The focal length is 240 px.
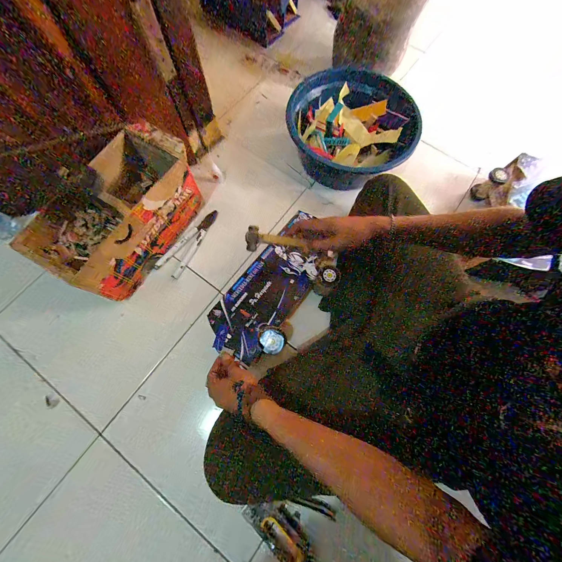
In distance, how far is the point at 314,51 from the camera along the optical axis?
91.5cm

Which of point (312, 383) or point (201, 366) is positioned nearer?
point (312, 383)

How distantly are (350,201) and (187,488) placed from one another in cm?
80.3

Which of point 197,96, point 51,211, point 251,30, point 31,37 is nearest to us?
point 31,37

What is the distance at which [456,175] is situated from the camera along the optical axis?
75.0 centimetres

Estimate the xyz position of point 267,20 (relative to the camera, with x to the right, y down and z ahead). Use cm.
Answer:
(-4.4, -83.2, 78.2)

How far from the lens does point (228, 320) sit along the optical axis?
492mm

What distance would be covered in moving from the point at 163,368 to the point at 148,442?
15.1 cm

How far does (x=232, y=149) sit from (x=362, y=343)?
669mm

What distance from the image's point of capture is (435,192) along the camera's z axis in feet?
2.504

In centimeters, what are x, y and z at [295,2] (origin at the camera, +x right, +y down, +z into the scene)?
(4.5, -89.5, 78.7)

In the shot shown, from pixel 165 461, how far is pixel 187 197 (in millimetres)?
597

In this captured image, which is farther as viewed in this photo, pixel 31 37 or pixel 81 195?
pixel 81 195

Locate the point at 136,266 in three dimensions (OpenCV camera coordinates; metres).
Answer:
(-0.330, -0.034, 0.559)

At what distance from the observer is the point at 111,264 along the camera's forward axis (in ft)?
1.642

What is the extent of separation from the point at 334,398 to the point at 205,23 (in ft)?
3.838

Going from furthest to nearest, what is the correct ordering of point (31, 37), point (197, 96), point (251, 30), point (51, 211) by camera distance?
point (251, 30), point (197, 96), point (51, 211), point (31, 37)

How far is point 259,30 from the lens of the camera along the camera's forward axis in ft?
2.677

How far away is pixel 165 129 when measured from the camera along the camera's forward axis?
55.6cm

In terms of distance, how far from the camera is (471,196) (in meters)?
0.695

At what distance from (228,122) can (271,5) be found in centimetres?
35.6

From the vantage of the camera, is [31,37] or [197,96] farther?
[197,96]

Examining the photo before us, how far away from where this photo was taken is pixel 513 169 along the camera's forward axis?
25.53 inches
